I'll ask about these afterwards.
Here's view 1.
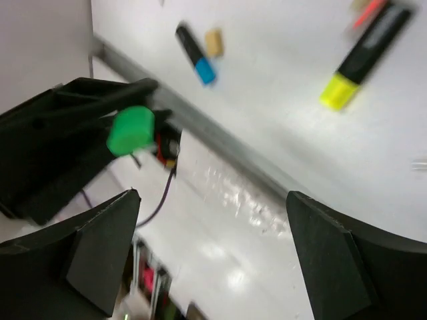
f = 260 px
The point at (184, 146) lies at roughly 0.52 meters from the camera.
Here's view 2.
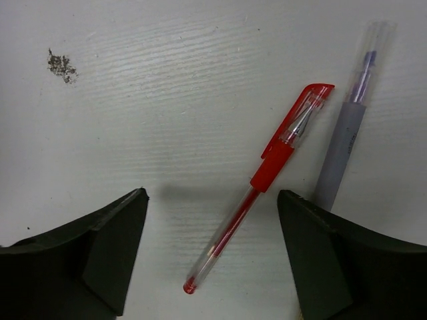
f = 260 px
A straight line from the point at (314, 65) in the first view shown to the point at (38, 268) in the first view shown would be 0.30 meters long.
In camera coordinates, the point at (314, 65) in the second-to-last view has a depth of 0.29 meters.
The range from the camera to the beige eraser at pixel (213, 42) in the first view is 0.37 meters.
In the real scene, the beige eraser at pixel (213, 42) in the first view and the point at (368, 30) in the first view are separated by 0.20 meters, point to point.
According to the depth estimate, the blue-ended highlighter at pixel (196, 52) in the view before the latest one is 0.40 meters from the camera.
